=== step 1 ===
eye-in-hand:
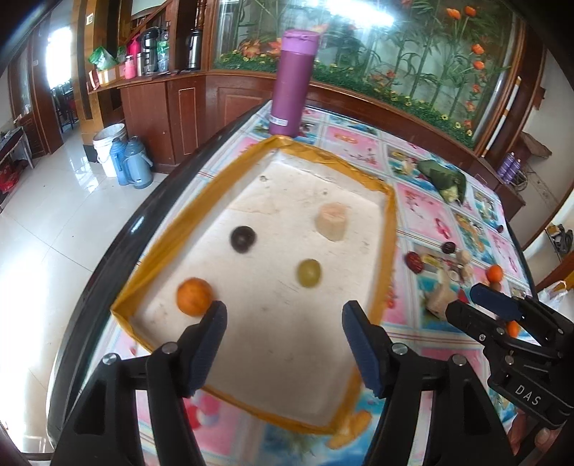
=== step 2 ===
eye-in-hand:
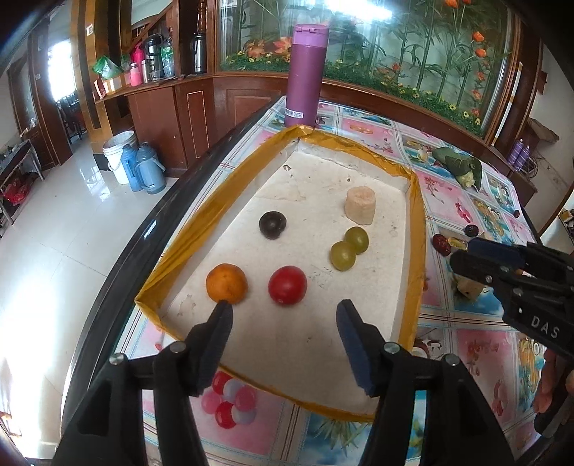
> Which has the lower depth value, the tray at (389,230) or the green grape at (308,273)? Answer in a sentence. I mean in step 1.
Looking at the tray at (389,230) and the green grape at (308,273), the camera sits closer to the green grape.
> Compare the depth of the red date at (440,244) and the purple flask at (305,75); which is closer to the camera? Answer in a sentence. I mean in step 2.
Of the two, the red date at (440,244) and the purple flask at (305,75), the one nearest the camera is the red date.
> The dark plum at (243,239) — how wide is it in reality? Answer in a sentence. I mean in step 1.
Width-wise, the dark plum at (243,239) comes in at 2.5 centimetres.
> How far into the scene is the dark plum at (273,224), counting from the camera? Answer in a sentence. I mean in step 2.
In camera coordinates, the dark plum at (273,224) has a depth of 20.1 centimetres.
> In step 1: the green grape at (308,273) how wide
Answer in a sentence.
The real-world width of the green grape at (308,273) is close to 2.4 centimetres.
